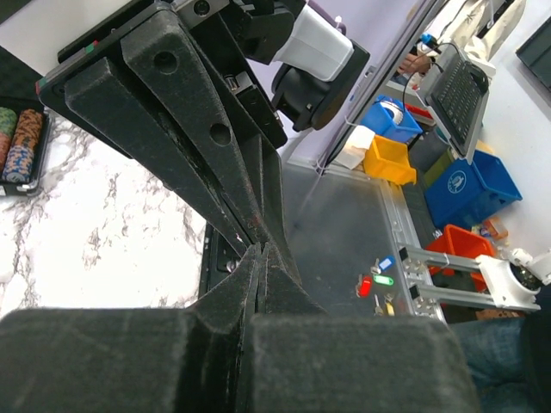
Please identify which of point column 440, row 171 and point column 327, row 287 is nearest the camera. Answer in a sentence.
In the depth comparison of point column 440, row 171 and point column 327, row 287, the closer one is point column 327, row 287.
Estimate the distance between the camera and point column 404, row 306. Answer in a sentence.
The photo places point column 404, row 306 at a depth of 0.818 m.
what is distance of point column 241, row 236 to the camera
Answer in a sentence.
The distance between the camera and point column 241, row 236 comes out to 0.151 m.
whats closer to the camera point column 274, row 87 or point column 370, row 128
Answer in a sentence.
When point column 274, row 87 and point column 370, row 128 are compared by distance to the camera, the closer is point column 274, row 87.
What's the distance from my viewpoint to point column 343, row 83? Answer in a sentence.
The camera sees point column 343, row 83 at a depth of 0.439 m.
